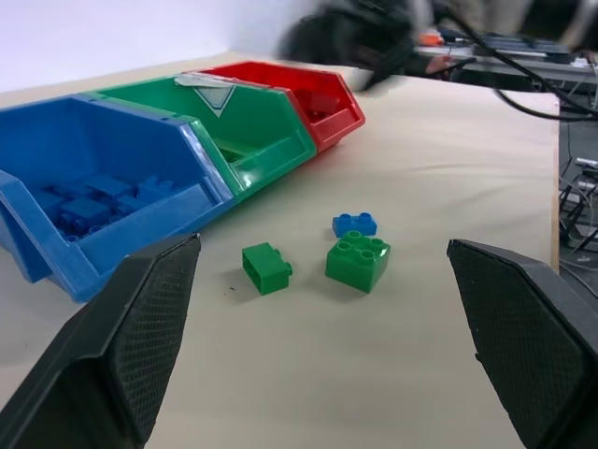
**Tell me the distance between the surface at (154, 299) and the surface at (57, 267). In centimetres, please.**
14.3 cm

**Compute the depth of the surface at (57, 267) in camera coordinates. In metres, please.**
0.181 m

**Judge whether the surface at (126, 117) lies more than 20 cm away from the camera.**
yes

